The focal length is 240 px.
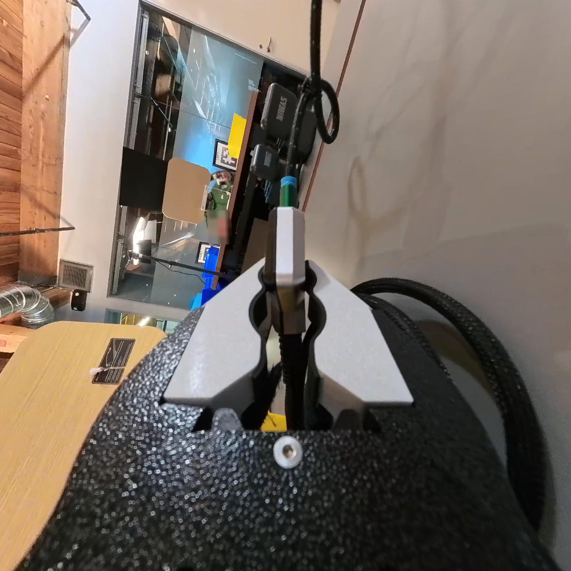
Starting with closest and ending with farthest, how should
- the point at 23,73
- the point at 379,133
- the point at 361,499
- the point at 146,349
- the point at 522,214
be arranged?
the point at 361,499
the point at 522,214
the point at 379,133
the point at 146,349
the point at 23,73

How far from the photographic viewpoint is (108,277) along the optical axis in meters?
3.527

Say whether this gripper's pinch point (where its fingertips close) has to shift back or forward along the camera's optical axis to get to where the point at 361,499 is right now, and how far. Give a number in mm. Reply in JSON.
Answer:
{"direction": "back", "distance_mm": 109}

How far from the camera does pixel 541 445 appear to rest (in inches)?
2.43

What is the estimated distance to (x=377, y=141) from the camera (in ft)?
0.625

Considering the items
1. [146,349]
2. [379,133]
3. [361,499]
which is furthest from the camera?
[146,349]

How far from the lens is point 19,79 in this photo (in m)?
2.675

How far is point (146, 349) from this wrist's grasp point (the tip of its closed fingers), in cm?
34.2

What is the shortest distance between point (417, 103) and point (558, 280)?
140 mm

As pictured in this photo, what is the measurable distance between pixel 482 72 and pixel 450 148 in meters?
0.033

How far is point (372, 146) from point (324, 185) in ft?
0.331

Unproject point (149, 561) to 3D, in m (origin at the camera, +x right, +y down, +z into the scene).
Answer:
(-0.021, 0.043, 0.037)

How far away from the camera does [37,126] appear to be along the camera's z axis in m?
2.842

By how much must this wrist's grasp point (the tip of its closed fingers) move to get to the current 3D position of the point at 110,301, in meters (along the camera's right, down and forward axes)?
(-2.648, 0.256, 3.471)

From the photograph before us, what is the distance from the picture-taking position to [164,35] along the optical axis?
9.720 feet

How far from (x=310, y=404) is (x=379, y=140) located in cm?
19.8

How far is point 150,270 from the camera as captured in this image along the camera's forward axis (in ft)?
12.461

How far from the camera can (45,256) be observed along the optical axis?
3.227 metres

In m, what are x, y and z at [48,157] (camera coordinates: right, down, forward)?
(-2.916, -1.578, 2.945)

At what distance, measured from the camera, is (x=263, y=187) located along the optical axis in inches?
60.52

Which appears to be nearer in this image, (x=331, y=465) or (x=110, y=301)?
(x=331, y=465)

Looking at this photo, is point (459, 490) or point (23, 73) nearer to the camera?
point (459, 490)

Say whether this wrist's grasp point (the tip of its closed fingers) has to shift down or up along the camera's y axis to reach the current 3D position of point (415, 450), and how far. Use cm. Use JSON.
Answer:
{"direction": "down", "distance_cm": 5.2}

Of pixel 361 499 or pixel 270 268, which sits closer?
pixel 361 499

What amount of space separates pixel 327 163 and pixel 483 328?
0.286 m

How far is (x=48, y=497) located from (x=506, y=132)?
51.9 centimetres

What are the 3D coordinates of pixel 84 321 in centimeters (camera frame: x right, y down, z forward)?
(-301.0, 53.2, 358.4)
